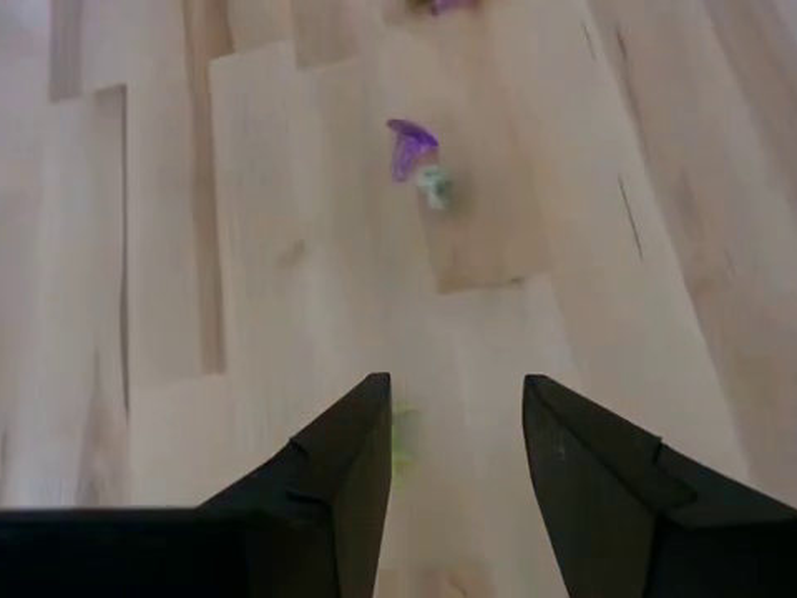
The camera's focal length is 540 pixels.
How much further along its pointing direction must the tool tip go to reach the level of the lime-green trinket at pixel (404, 439)? Measure in centimetres. Reply in plain English. 7.0 centimetres forward.
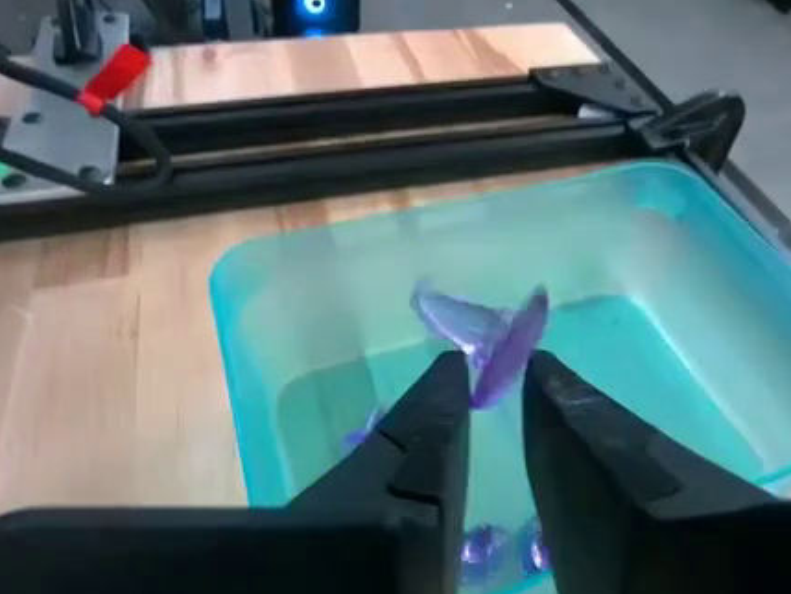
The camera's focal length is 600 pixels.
How much further along its pointing direction must the tool tip go to reach the level of the teal bin at pixel (749, 288)? Measure in centimetres. Reply in plain English. 10.9 centimetres forward.
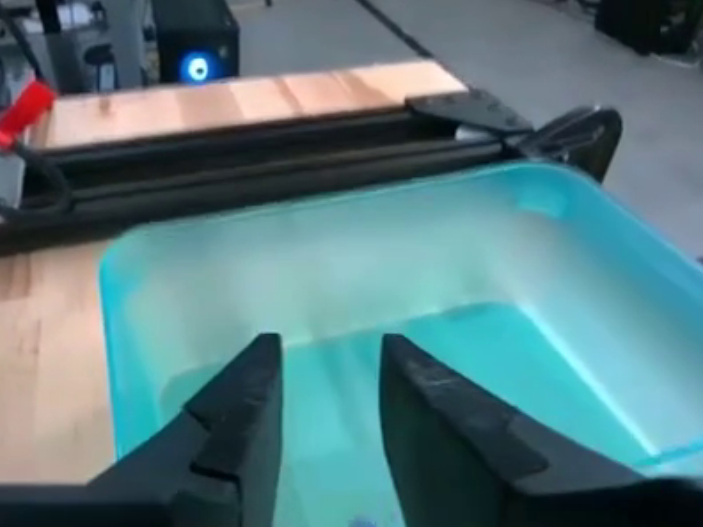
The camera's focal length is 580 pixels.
How much further along its pointing direction must the tool tip go to reach the level of the teal bin at pixel (647, 311)? Measure in centimetres. Reply in plain English. 9.4 centimetres forward.
